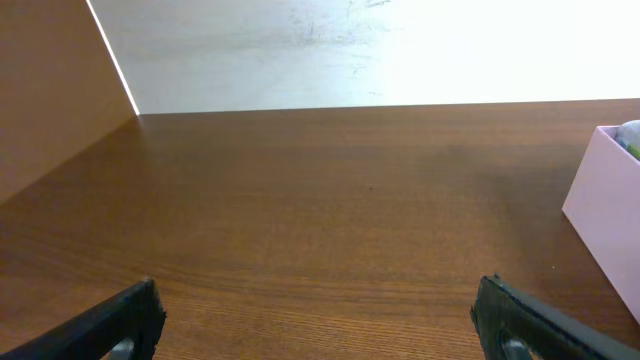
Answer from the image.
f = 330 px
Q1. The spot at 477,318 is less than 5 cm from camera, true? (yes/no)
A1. No.

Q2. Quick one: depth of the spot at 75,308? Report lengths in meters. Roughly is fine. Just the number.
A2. 0.29

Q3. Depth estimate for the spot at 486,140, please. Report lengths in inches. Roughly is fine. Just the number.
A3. 18

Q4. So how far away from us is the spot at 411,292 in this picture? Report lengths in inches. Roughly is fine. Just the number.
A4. 11

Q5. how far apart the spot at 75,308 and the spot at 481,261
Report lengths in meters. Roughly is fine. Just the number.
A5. 0.37

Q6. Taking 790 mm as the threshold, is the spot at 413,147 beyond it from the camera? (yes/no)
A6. No.

